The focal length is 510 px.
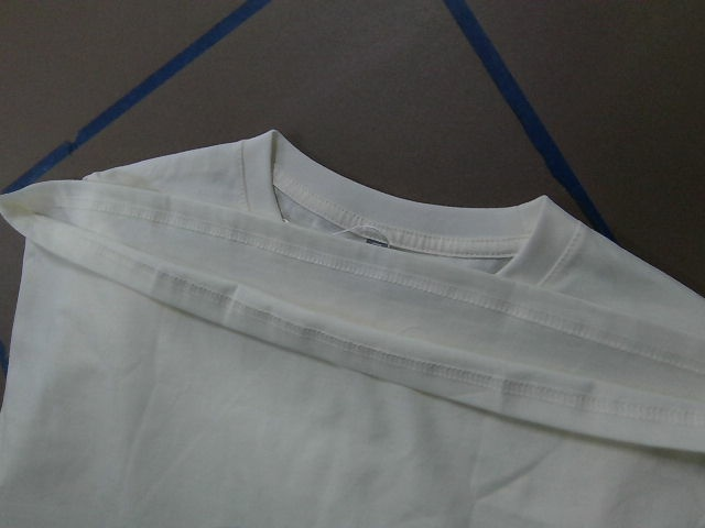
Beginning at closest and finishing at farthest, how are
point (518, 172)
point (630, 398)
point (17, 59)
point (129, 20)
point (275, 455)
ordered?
point (630, 398) < point (518, 172) < point (275, 455) < point (129, 20) < point (17, 59)

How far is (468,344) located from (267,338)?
0.120m

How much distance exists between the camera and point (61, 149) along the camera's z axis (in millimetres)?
361

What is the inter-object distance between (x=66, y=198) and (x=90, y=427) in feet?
0.522

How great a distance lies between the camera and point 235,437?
1.049 feet

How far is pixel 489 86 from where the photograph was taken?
28.8 centimetres

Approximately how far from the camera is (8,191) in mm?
371

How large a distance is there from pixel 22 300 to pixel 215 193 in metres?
0.169

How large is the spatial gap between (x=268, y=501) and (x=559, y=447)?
0.175 metres

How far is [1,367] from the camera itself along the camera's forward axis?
1.213ft

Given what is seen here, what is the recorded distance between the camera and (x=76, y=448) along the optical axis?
0.352 meters

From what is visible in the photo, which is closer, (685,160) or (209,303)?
(685,160)

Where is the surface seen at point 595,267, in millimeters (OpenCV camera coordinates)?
(126, 3, 267)

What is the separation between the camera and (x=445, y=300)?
0.282 meters

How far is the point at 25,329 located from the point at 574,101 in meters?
0.389

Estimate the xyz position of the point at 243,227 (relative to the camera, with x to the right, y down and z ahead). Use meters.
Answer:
(-0.068, -0.022, 0.316)

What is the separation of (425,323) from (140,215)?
199mm

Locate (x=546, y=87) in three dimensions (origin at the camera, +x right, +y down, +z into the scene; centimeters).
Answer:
(10.6, -9.6, 28.0)

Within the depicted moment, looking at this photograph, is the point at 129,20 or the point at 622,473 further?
the point at 129,20

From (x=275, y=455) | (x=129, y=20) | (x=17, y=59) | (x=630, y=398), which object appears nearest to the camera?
(x=630, y=398)

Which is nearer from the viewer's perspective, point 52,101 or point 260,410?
point 260,410

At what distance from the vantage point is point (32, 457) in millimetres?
361

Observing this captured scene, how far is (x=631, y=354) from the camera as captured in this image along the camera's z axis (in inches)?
10.16
